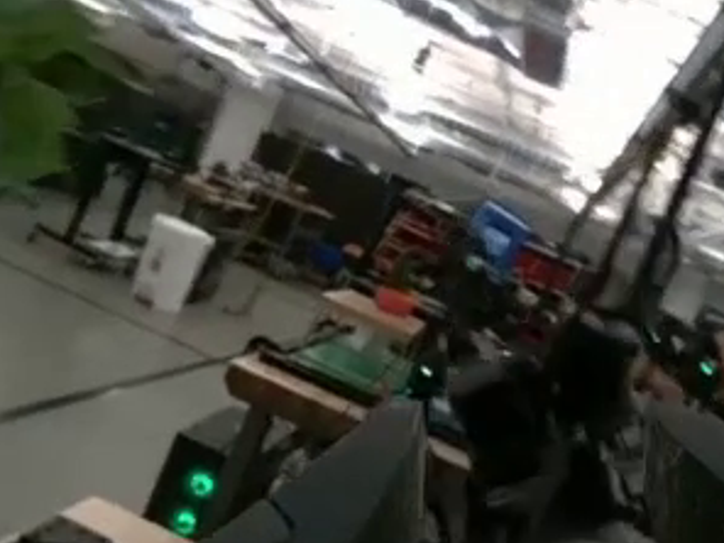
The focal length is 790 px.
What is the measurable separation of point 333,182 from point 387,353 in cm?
379.0

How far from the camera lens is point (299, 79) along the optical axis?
5.940 m

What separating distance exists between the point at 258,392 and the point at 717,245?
4.315 m

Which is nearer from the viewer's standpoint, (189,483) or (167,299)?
(189,483)

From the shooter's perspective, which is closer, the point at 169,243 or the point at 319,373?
the point at 319,373

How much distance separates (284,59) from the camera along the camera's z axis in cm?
591.2

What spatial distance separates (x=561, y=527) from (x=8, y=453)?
10.062 ft

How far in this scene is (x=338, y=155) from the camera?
5.940 m

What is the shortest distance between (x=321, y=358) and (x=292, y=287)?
3860 millimetres

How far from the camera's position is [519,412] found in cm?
49.7

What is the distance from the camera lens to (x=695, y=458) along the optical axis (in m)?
0.081

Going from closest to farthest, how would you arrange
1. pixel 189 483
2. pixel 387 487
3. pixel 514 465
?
1. pixel 387 487
2. pixel 514 465
3. pixel 189 483

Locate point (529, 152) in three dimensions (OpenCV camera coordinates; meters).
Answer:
(1.199, -0.844, 5.570)

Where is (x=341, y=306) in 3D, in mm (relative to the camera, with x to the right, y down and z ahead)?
(-53, 104, 2314)

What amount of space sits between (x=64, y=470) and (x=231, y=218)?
127.86 inches

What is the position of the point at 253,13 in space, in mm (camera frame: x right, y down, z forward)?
(-759, -1853, 5920)

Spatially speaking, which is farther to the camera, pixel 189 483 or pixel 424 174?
pixel 424 174

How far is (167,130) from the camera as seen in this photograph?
6264 millimetres

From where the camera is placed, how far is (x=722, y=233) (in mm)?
5179

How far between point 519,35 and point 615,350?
208.38 inches

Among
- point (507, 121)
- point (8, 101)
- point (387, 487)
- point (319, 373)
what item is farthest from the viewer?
point (507, 121)

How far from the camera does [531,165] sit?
5572mm

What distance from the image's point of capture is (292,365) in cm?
203.2
